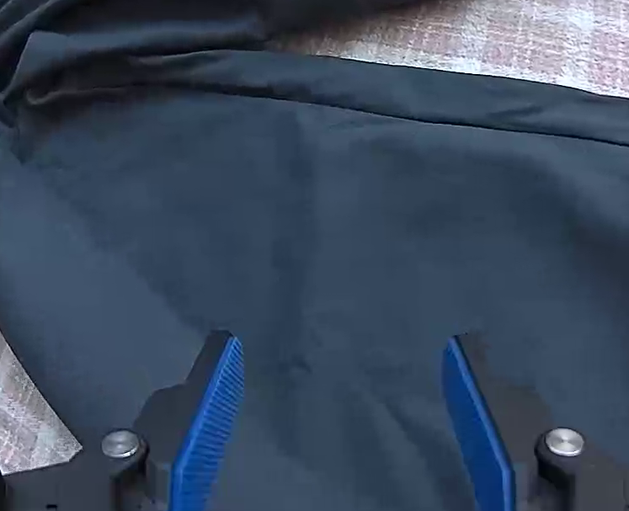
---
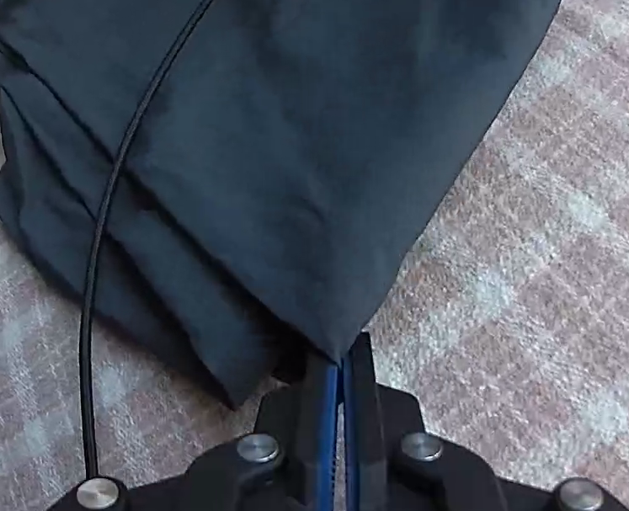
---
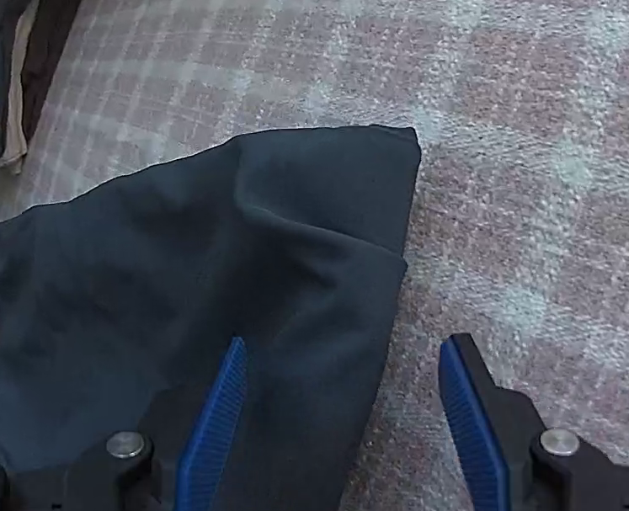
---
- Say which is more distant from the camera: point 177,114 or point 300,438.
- point 177,114
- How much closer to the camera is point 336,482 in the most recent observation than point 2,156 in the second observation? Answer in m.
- 0.110 meters
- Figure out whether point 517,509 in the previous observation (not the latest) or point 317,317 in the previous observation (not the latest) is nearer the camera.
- point 517,509 in the previous observation (not the latest)
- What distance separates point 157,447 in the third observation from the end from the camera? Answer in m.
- about 0.081 meters
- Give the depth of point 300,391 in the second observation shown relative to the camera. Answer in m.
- about 0.103 meters
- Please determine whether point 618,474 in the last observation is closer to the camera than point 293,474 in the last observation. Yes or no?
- yes
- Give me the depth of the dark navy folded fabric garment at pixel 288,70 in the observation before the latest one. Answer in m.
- about 0.177 meters
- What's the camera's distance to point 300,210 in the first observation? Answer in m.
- about 0.206 meters
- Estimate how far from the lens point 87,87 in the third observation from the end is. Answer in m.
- about 0.247 meters
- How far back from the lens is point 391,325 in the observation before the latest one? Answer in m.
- about 0.143 meters
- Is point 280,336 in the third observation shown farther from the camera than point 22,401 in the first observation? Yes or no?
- no
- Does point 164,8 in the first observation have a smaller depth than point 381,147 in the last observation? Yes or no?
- no
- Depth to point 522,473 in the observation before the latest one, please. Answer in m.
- about 0.113 meters
